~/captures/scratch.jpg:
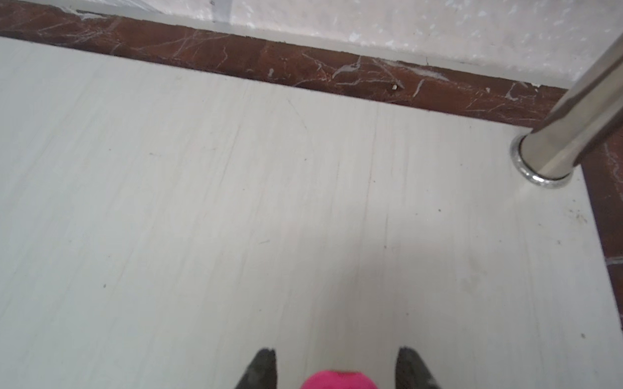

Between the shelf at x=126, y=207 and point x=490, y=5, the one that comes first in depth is the shelf at x=126, y=207.
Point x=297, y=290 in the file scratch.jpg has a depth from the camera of 0.14 m.
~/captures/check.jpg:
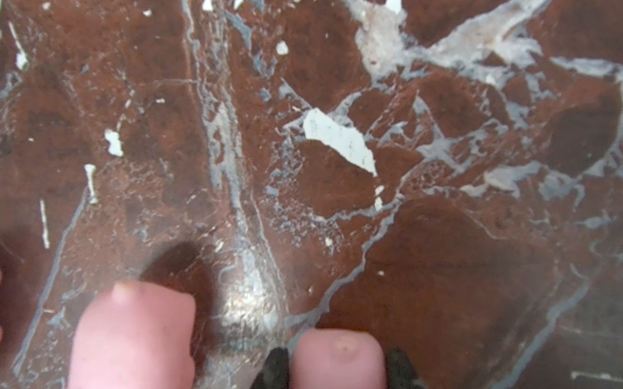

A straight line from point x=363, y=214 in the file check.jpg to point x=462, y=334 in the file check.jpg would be 0.05 m long.
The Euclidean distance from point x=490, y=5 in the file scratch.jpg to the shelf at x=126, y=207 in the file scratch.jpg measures 0.30 m.
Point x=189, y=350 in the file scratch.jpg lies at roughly 0.13 m from the camera.
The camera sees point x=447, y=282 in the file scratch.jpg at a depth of 0.14 m.
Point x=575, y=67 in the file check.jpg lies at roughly 0.09 m from the camera.
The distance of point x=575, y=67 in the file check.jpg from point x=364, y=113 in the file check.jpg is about 0.06 m.
